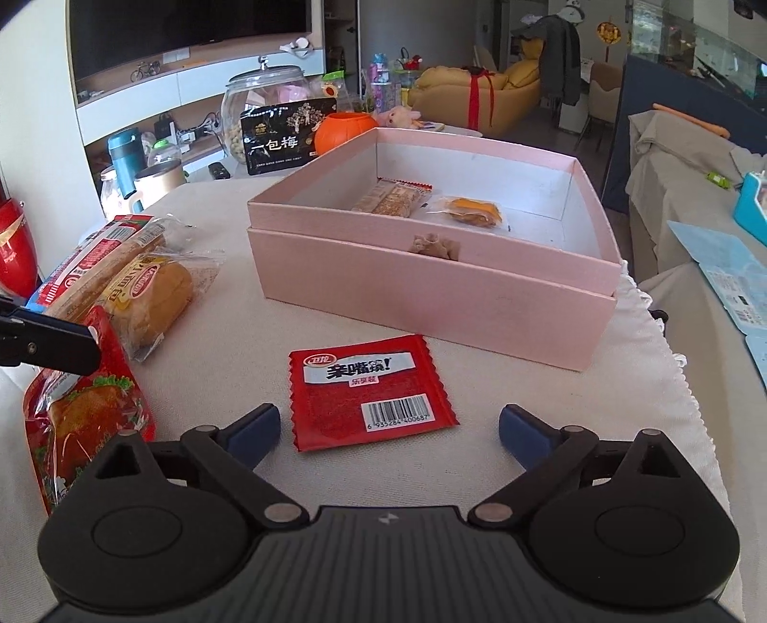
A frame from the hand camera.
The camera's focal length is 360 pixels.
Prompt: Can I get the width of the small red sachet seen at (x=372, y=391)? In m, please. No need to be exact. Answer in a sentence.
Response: A grasp on the small red sachet seen at (x=372, y=391) requires a jaw opening of about 0.07 m.

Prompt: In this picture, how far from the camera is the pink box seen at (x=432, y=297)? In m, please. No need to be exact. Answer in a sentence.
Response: Relative to the camera, the pink box seen at (x=432, y=297) sits at a depth of 0.18 m.

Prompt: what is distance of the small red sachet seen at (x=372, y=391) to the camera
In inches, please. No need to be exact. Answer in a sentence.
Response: The depth of the small red sachet seen at (x=372, y=391) is 7 in.

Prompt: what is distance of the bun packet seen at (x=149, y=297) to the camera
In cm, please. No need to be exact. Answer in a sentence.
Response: The distance between the lens and the bun packet seen at (x=149, y=297) is 18 cm.

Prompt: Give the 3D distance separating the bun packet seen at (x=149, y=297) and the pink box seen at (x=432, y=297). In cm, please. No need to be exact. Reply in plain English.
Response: Straight-line distance, the bun packet seen at (x=149, y=297) to the pink box seen at (x=432, y=297): 17 cm.

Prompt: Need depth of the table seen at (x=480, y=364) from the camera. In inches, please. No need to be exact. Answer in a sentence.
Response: The camera sees the table seen at (x=480, y=364) at a depth of 7 in.

